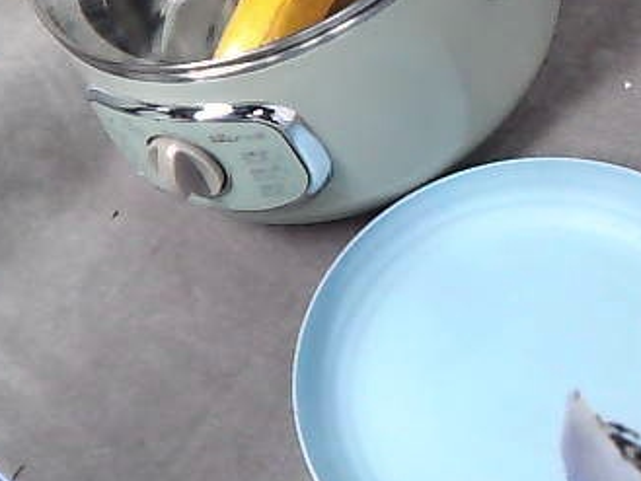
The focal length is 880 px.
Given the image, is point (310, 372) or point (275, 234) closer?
point (310, 372)

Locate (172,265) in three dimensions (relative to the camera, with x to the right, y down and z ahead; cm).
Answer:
(-8.3, 1.4, 48.7)

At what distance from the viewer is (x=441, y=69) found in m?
0.38

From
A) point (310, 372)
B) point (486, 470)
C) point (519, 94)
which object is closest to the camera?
point (486, 470)

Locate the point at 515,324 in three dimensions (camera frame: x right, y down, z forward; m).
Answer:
(0.087, 0.038, 0.400)

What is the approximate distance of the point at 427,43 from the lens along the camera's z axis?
367 mm

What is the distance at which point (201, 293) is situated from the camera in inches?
18.53

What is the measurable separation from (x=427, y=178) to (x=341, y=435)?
13.0 cm

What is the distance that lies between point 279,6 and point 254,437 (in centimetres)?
21.3

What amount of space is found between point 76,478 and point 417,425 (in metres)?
0.18

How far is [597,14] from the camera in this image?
48.1 cm

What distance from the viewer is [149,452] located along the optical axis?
1.412 ft

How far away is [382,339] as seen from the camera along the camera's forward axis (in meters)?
0.42

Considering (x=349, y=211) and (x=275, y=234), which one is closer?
(x=349, y=211)

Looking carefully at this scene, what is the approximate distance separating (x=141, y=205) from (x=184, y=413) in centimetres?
14.1

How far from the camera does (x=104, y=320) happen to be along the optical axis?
48.2 cm

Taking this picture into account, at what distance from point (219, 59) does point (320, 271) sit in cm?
14.0

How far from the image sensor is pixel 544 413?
0.38 m

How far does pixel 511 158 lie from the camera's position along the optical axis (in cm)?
45.2

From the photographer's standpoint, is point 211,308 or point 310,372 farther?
point 211,308

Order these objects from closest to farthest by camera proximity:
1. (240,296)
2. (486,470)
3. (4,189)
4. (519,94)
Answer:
(486,470)
(519,94)
(240,296)
(4,189)

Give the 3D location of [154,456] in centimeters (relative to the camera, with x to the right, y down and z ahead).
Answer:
(-8.2, 10.7, 42.9)

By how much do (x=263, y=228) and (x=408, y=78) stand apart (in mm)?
140
